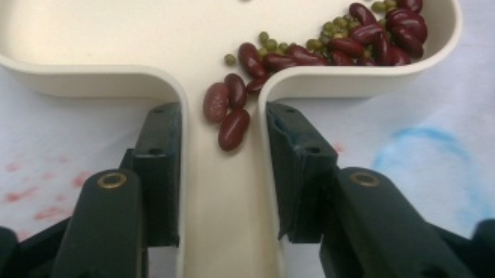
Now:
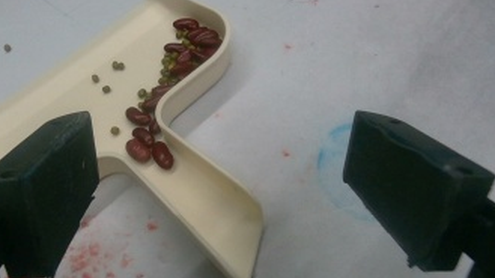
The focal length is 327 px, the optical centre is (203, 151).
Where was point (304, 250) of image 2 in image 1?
hidden
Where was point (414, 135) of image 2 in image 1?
on the gripper
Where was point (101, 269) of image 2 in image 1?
hidden
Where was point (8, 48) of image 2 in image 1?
out of view
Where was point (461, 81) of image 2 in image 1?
out of view
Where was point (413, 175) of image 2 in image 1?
on the gripper
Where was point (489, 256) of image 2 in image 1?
on the gripper
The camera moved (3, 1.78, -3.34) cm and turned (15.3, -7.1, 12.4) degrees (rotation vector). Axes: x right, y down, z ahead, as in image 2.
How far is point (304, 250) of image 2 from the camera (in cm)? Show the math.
Same point in image 1: hidden, so can't triangulate
Estimated depth ~ 12.4 cm
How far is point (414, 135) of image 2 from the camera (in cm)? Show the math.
Same point in image 1: it moves with the camera, so can't triangulate
Estimated depth ~ 8.0 cm
